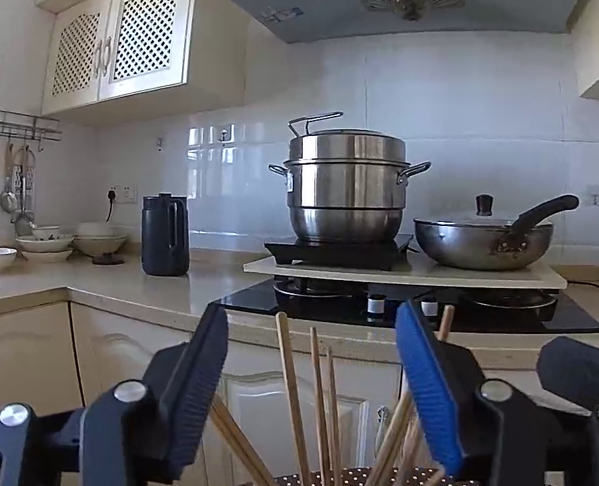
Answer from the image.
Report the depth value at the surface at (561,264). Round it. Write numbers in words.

one hundred two centimetres

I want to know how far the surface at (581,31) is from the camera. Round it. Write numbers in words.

eighty-one centimetres

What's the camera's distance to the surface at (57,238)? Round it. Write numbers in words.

one hundred twenty-eight centimetres

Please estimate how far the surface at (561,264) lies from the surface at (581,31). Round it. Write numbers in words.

sixty-seven centimetres

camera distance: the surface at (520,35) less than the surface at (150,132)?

yep

